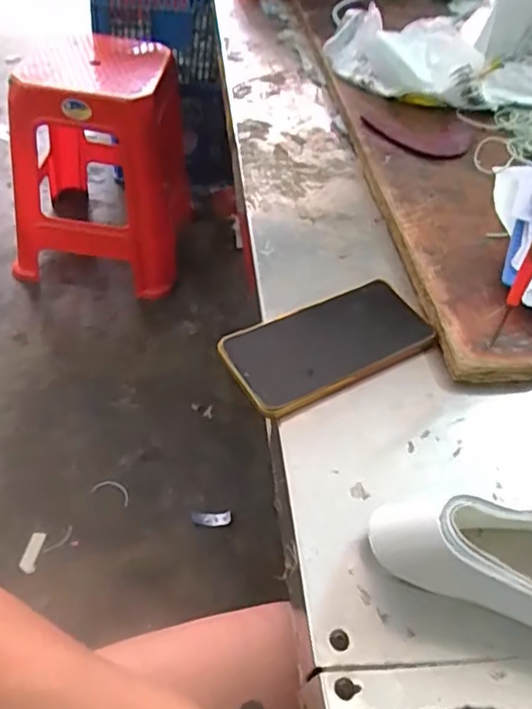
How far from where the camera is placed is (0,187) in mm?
1676

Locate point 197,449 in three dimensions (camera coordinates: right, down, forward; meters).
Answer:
(-0.135, 0.186, 1.177)

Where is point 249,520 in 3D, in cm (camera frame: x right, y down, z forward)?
(-3.3, 30.7, 113.0)

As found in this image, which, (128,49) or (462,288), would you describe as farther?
(128,49)

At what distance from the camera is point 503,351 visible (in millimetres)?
455

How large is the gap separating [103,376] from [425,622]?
3.600 ft

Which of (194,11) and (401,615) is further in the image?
(194,11)

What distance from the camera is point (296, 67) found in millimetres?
797

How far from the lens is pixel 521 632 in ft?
1.138

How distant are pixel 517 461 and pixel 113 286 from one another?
1199 mm

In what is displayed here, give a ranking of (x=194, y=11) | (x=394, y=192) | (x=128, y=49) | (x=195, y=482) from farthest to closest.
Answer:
(x=194, y=11), (x=128, y=49), (x=195, y=482), (x=394, y=192)

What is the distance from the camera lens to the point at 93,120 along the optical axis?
1.208m

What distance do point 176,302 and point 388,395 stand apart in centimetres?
109.8

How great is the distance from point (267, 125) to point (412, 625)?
531mm

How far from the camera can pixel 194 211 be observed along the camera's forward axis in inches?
66.83

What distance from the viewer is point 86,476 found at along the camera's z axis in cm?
115.1

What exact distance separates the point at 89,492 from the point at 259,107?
0.772 metres

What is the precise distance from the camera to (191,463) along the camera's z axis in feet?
3.794

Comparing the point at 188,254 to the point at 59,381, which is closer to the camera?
the point at 59,381

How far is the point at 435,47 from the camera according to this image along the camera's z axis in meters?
0.687

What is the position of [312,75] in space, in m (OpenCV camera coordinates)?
(0.060, -0.363, 0.775)

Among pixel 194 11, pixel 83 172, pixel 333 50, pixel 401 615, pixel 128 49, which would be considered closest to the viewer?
pixel 401 615

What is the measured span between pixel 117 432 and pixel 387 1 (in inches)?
35.71
